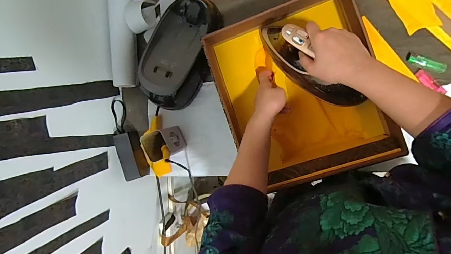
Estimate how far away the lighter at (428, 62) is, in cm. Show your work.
Edges: (406, 56), (446, 69)
Real span ≈ 10.0 cm
Span in pixels = √((446 − 406)² + (69 − 56)²) = 42 px
Focal length ≈ 250 px
Depth = focal length × real span / span in pixels = 250 × 10.0 / 42 = 59.5 cm
